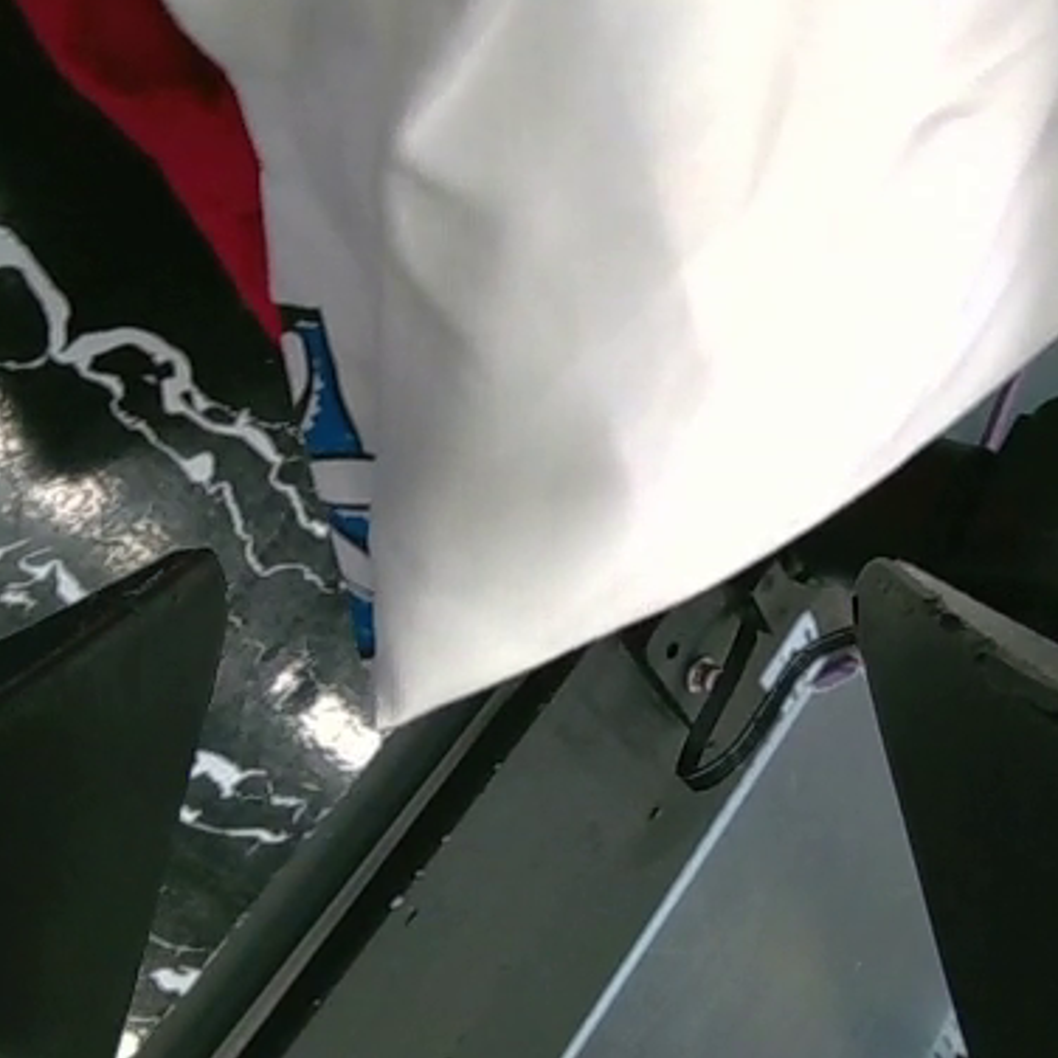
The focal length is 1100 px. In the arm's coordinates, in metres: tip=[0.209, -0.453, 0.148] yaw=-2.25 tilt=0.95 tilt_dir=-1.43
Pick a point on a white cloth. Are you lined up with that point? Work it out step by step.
White cloth: at (716, 108)
Where the gripper would land, going straight down: (446, 549)
Error right in the image ≈ 0.014 m
Error up in the image ≈ 0.063 m
Image right, in the arm's axes = (cos(yaw), sin(yaw)) = (cos(-2.25), sin(-2.25)) = (-0.628, -0.778)
Image up, in the arm's axes = (-sin(yaw), cos(yaw)) = (0.778, -0.628)
Move = error right × image right + error up × image up = 0.014 × (-0.628, -0.778) + 0.063 × (0.778, -0.628) = (0.040, -0.050) m
New position = tip + move = (0.209, -0.453) + (0.040, -0.050) = (0.249, -0.503) m
Distance to move = √(0.040² + (-0.050)²) = 0.064 m
Lined up (within 0.02 m)? 0.064 ≥ 0.02, so no
